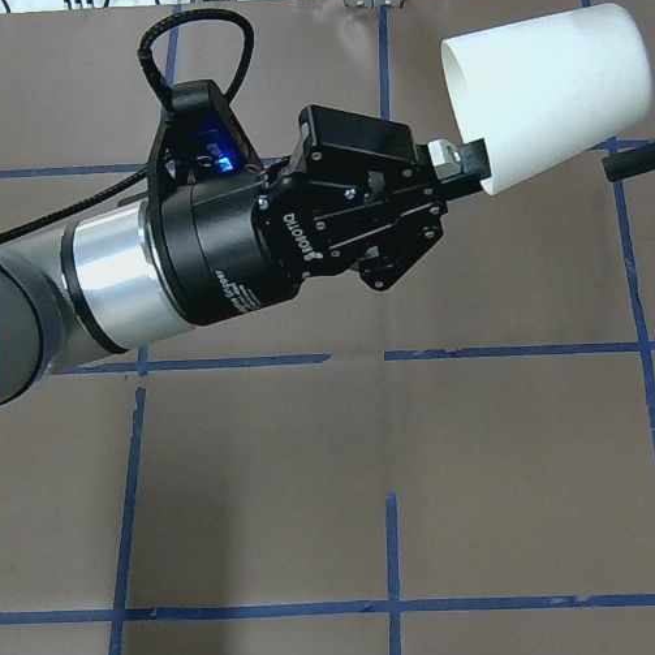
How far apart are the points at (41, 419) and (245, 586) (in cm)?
26.3
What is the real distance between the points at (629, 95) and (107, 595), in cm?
61.4
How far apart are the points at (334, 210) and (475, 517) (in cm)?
42.7
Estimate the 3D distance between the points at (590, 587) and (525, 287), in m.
0.299
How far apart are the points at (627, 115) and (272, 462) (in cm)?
51.4
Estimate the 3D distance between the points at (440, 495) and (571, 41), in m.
0.494
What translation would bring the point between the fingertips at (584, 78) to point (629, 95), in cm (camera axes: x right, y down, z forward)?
1.7, 1.2, -1.5
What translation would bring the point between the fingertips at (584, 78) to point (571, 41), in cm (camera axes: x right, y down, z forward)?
-1.1, -1.0, -2.2
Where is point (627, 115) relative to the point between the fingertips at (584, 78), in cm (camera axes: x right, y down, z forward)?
1.7, 2.0, -1.1
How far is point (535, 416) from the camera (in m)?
0.849
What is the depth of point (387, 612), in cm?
78.1
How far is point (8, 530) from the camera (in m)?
0.830
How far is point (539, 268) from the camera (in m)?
0.912
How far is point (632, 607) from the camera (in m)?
0.773
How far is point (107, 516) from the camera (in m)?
0.832
